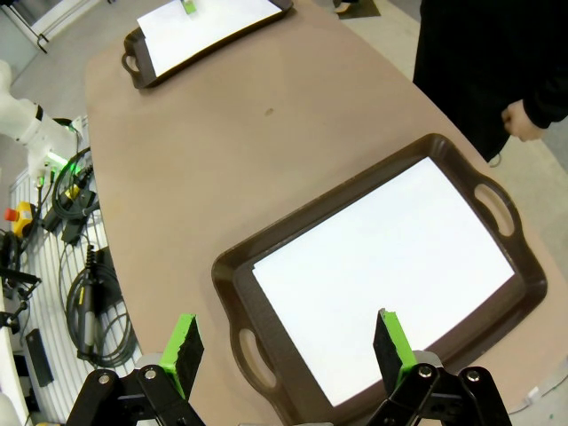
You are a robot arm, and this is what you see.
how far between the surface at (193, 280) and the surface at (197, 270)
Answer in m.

0.016 m

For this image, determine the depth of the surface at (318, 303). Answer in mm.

400 mm

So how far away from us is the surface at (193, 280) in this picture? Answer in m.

0.452 m

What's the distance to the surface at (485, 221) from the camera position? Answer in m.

0.386 m

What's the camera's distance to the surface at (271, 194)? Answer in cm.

47.2 cm

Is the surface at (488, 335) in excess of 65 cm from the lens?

no

